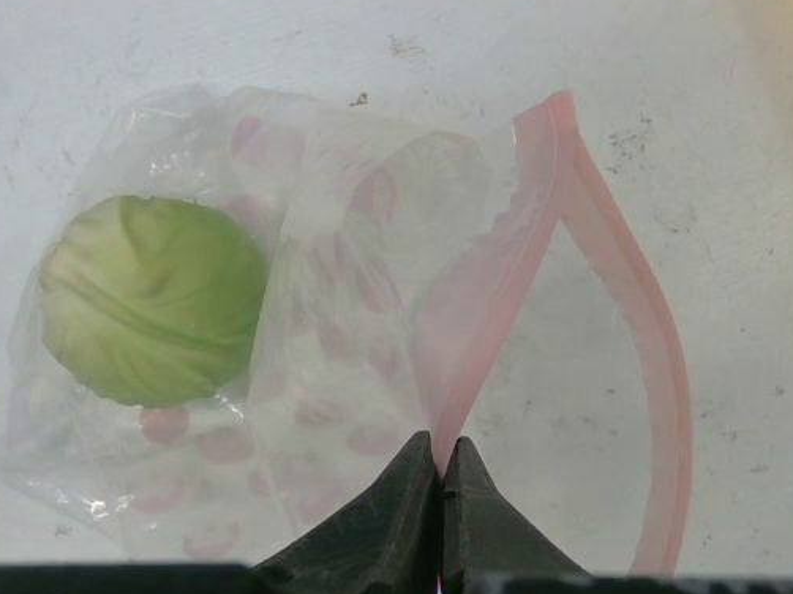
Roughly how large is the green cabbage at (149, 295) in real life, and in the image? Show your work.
Actual size ≈ 9.1 cm
Endpoints: (127, 403), (169, 200)
Apparent size = √((169 − 127)² + (403 − 200)²) = 207 px
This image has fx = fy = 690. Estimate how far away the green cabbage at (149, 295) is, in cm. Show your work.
Distance from the camera = focal length × actual size / apparent size = 690 × 9.1 / 207 = 30.3 cm
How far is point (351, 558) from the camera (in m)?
0.081
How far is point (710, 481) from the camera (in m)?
0.376
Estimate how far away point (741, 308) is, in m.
0.381
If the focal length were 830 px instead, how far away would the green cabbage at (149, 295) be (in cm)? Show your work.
Distance from the camera = focal length × actual size / apparent size = 830 × 9.1 / 207 = 36.5 cm
